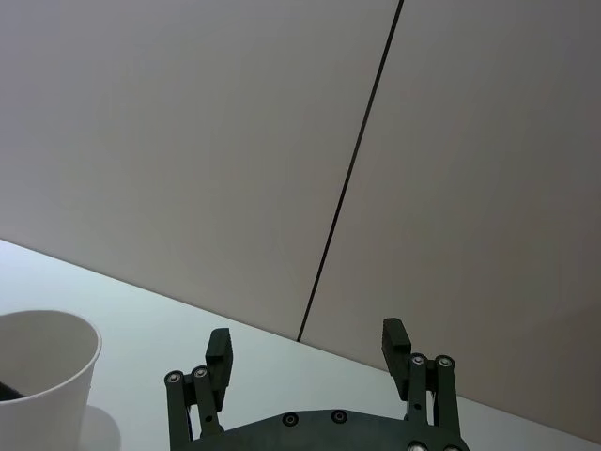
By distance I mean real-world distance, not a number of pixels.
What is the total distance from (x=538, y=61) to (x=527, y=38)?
23mm

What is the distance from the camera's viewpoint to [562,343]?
16.55 inches

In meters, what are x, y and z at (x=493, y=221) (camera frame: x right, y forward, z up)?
(0.210, 0.391, 0.005)

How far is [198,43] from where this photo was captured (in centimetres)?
40.4

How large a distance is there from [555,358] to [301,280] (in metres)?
0.313

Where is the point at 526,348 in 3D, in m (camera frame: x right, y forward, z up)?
(0.273, 0.435, -0.145)

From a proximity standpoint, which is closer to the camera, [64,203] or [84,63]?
[84,63]

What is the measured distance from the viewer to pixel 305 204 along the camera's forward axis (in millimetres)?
441

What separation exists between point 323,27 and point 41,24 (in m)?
0.345

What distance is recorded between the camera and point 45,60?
459 mm

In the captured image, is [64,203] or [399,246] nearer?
[399,246]

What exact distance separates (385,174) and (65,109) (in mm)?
416

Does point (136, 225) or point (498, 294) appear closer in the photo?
point (498, 294)

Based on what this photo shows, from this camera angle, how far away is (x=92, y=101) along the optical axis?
46.4 cm

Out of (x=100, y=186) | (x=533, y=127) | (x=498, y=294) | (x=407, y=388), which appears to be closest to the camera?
(x=407, y=388)

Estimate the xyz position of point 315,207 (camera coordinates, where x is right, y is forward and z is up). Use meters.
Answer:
(0.023, 0.439, 0.022)

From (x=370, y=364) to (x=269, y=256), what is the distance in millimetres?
201

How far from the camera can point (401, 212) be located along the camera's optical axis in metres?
0.415

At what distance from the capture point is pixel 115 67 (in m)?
0.439

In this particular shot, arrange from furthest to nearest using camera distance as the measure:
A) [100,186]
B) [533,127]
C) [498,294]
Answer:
[100,186], [498,294], [533,127]

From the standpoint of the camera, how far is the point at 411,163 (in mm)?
392

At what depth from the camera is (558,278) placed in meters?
0.394

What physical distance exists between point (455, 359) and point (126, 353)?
0.393 meters
